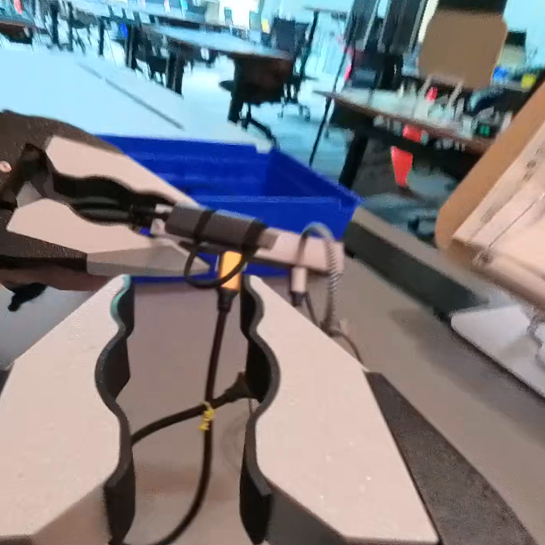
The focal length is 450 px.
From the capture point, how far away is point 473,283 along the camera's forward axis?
682 millimetres

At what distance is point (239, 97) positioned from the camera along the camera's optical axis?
3706mm

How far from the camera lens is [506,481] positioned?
1.177 feet

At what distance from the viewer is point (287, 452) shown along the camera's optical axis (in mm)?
74

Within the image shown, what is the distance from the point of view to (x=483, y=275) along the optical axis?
467mm

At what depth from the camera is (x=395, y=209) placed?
3.428 m

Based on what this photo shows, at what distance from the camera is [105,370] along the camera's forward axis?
0.089 m

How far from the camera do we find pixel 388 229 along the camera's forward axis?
79.5 cm

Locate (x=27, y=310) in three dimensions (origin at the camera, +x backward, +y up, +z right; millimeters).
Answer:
(-372, -36, -227)

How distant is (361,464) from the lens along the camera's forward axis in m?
0.074
